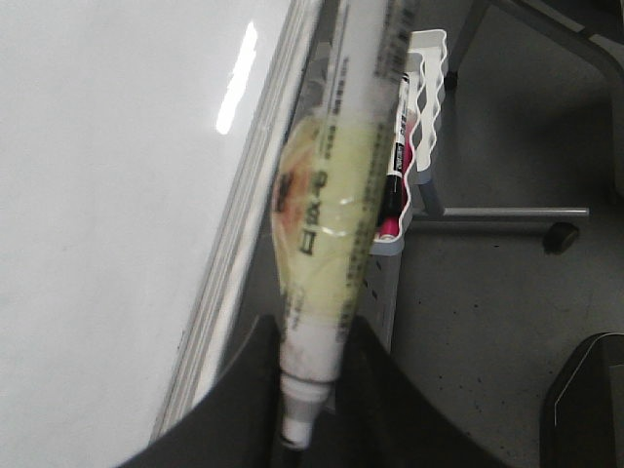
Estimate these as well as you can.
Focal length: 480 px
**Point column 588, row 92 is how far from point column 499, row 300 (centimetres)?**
58.8

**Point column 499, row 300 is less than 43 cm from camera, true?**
no

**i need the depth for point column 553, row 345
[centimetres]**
95.2

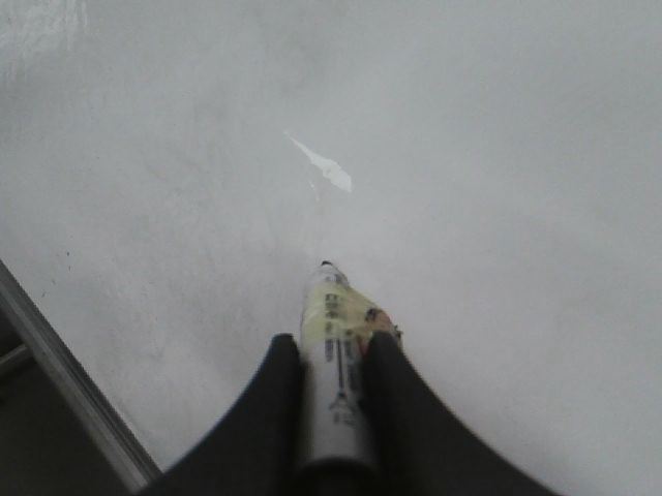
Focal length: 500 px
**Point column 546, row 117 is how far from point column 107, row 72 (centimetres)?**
22.4

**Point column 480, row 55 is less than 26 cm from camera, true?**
yes

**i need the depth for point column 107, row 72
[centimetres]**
27.2

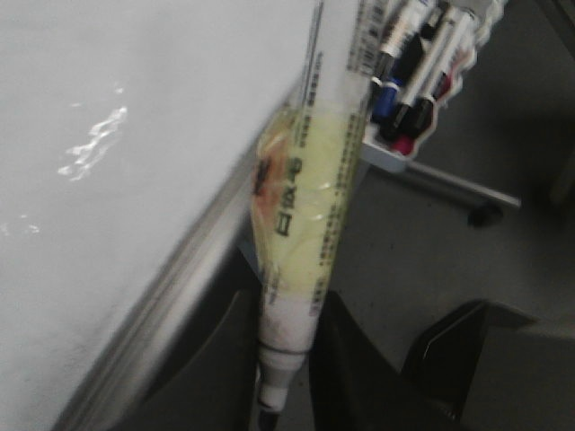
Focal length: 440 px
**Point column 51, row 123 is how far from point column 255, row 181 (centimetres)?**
7.5

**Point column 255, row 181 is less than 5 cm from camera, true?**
no

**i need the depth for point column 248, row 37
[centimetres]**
18.0

